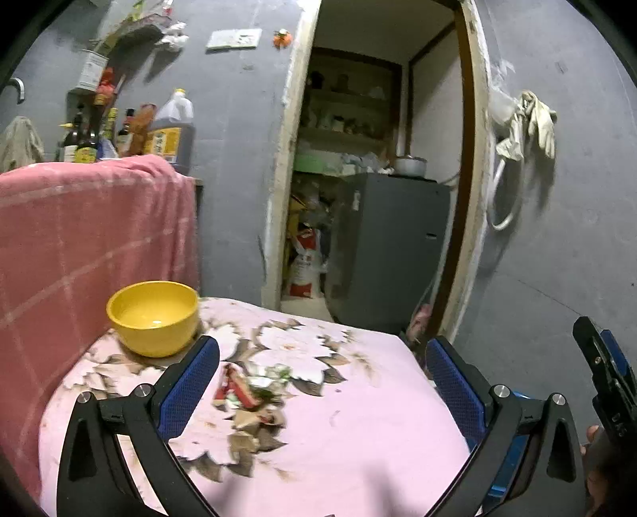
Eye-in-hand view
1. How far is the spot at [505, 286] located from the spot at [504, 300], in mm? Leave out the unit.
50
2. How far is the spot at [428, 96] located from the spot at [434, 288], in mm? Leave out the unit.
1312
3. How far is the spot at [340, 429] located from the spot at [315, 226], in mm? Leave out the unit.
1544
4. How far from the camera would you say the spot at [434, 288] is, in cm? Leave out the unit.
114.5
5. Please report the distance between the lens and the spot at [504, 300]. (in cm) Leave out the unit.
70.9
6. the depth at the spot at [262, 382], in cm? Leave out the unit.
21.7
